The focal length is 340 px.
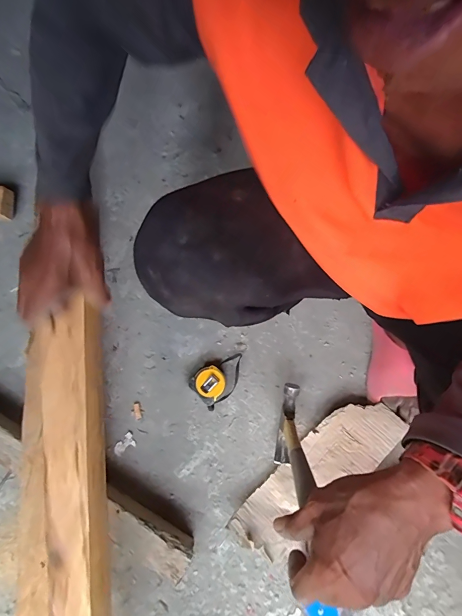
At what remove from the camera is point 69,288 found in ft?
1.29

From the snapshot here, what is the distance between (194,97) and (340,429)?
805 millimetres

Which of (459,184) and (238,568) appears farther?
(238,568)

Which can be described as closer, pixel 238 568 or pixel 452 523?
pixel 452 523

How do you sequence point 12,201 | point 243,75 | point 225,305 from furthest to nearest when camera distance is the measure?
point 12,201, point 225,305, point 243,75

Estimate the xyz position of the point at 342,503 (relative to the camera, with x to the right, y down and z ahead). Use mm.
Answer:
(92, 161, 283)

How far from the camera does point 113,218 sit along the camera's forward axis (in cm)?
74.7

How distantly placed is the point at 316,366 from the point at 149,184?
0.53 m

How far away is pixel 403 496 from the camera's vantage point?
0.874 feet

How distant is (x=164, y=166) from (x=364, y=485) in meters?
0.73

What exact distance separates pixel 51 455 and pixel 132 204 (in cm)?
53.1

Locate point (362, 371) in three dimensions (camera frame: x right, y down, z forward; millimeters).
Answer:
(250, 121, 652)

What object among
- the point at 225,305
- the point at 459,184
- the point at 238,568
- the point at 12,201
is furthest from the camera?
the point at 12,201

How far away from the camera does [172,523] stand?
1.902 feet

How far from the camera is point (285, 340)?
2.210 feet

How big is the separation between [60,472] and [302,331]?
46.0cm

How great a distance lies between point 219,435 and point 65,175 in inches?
18.78

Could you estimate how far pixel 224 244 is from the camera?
28.5 centimetres

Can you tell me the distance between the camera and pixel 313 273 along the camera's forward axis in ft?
1.21

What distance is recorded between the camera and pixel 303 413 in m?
0.64

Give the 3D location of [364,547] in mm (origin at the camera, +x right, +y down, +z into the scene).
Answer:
(101, 182, 260)

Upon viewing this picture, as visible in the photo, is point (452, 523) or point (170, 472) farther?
point (170, 472)

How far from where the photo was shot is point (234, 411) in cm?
63.5
